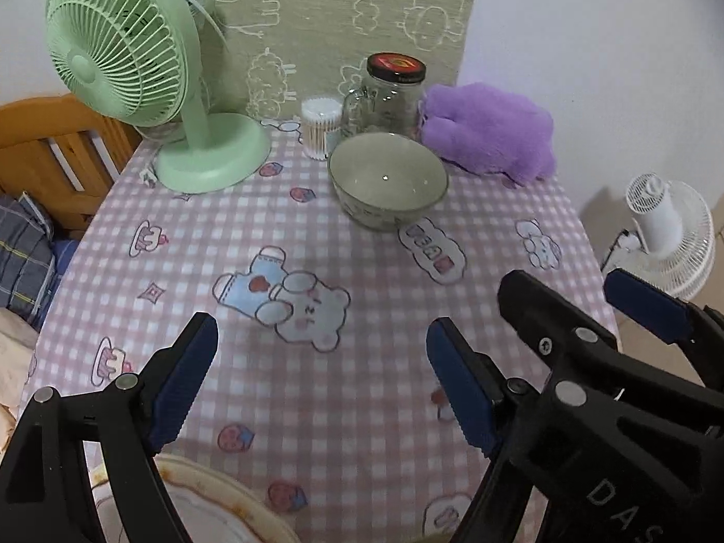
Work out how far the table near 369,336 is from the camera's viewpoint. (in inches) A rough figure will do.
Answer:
Roughly 11 inches.
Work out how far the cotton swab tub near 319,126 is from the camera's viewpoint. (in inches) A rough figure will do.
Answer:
Roughly 15 inches.
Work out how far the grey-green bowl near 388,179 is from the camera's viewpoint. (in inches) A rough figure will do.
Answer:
Roughly 14 inches.
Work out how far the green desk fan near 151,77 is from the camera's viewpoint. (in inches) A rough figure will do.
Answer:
Roughly 9 inches.
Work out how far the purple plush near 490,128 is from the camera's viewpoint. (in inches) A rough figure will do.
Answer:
Roughly 15 inches.
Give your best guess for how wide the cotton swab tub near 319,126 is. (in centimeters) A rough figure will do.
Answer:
Roughly 5 centimeters.
